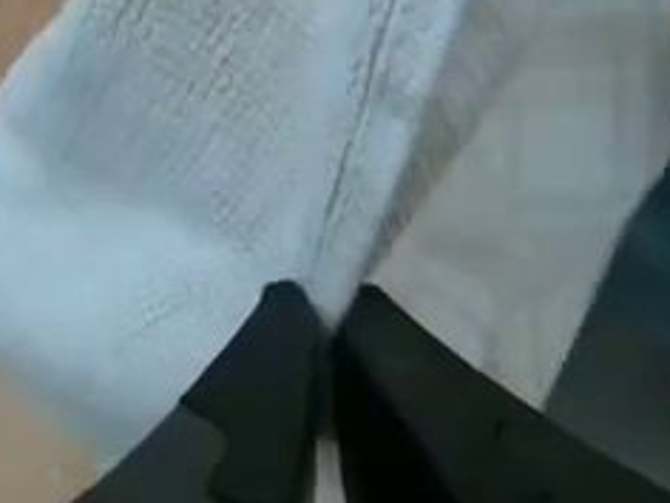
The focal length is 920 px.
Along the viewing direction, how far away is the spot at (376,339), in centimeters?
About 9.1 cm
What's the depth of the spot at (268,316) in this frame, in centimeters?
About 9.6 cm
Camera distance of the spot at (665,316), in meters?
About 0.613 m
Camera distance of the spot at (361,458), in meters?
About 0.088 m
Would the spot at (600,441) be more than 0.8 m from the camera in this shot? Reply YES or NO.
YES
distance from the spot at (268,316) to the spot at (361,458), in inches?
About 0.7 in
